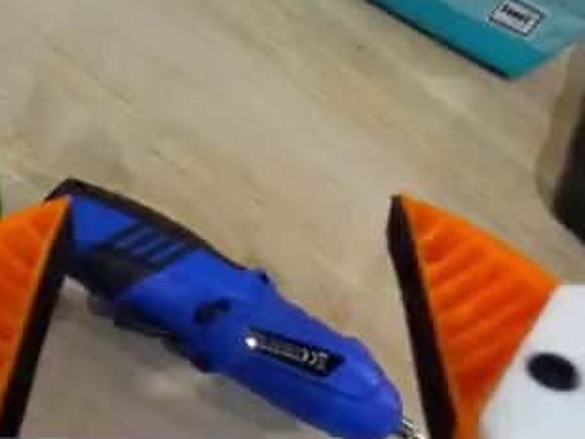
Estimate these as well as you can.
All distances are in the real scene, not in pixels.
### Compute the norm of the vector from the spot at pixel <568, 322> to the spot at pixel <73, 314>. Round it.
Roughly 0.24 meters.

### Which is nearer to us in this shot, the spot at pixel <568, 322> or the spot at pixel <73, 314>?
The spot at pixel <568, 322>.

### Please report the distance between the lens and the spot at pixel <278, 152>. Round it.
Roughly 0.38 meters.

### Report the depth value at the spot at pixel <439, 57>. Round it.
Roughly 0.45 meters.

